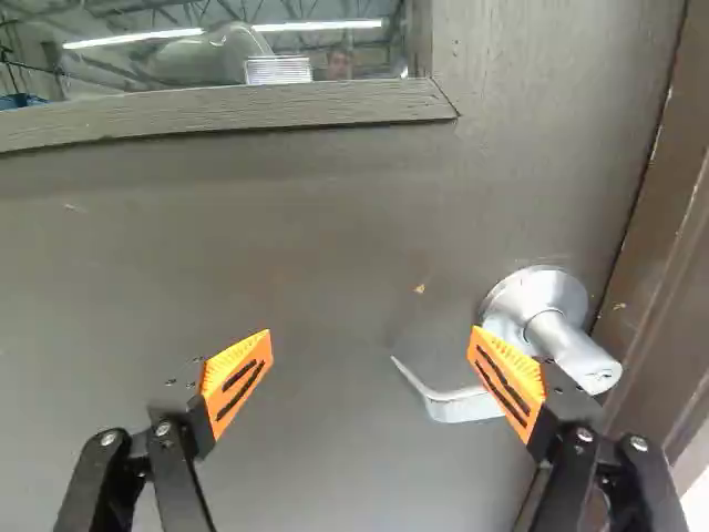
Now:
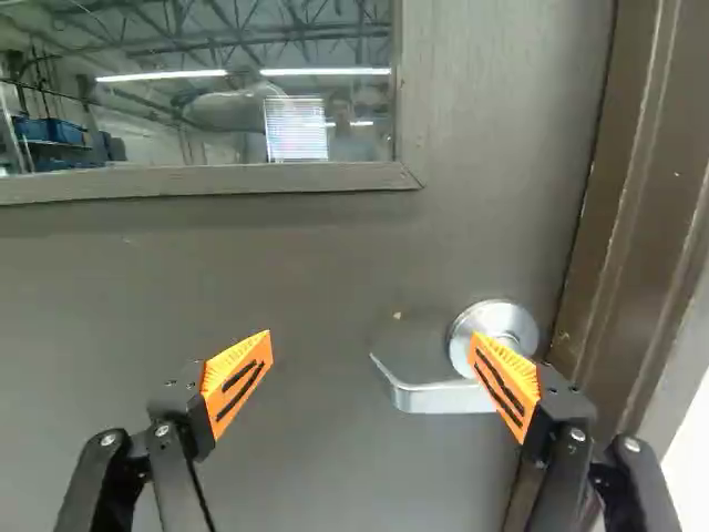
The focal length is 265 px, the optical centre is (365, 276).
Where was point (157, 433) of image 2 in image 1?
on the gripper
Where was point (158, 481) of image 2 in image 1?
on the gripper
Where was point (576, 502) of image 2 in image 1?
on the gripper
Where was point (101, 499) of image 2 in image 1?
on the gripper
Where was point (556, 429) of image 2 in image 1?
on the gripper
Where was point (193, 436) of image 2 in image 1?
on the gripper
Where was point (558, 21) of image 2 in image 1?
out of view
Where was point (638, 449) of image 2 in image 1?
on the gripper
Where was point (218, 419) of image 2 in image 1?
on the gripper
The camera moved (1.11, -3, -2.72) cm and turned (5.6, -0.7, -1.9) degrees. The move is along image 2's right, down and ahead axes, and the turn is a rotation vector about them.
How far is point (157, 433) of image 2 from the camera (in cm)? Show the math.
Same point in image 1: it moves with the camera, so can't triangulate
Depth ~ 9.9 cm
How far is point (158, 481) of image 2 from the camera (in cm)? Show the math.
Same point in image 1: it moves with the camera, so can't triangulate
Depth ~ 8.6 cm
